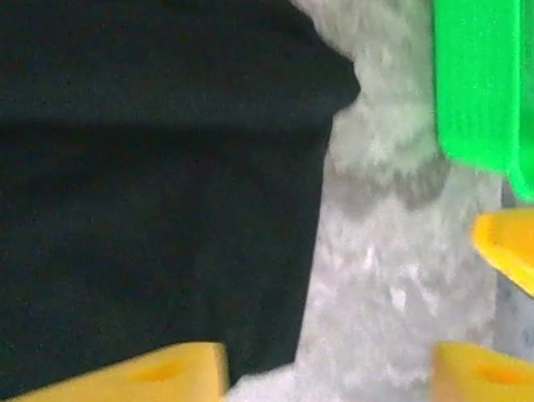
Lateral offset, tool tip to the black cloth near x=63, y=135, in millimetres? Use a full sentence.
The side offset from the fingertips to the black cloth near x=63, y=135 works out to 123mm left.
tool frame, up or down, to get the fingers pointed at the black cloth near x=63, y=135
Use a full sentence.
To aim directly at the black cloth near x=63, y=135, the end effector must shift, in its own frame, down.
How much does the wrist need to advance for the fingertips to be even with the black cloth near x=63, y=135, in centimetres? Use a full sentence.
The approach depth from the fingertips to the black cloth near x=63, y=135 is about 19.8cm.
